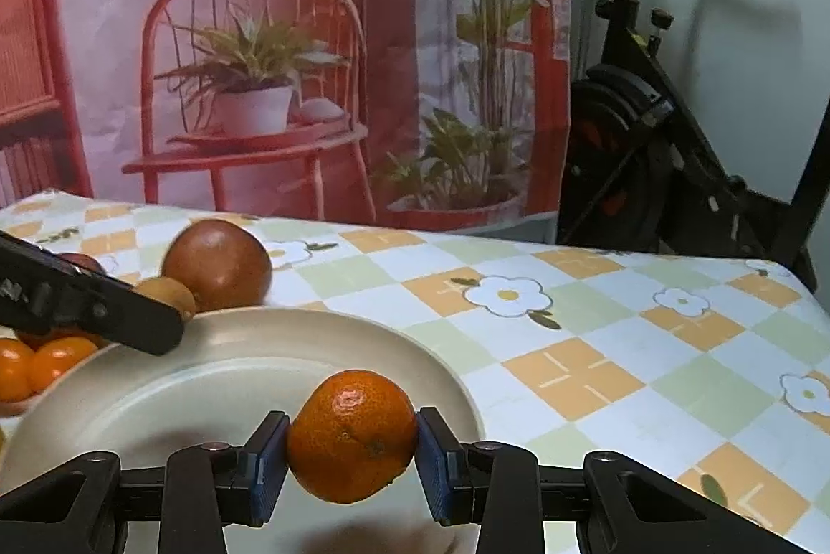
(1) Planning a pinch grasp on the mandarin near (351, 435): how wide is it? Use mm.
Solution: 31
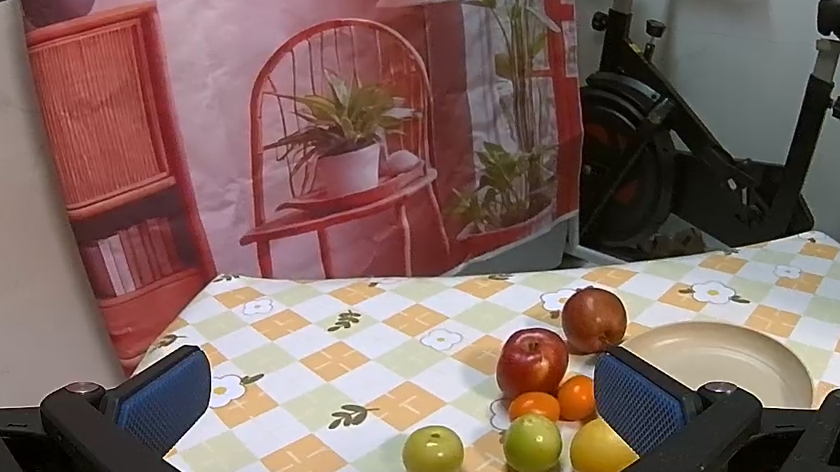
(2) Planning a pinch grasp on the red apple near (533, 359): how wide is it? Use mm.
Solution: 64
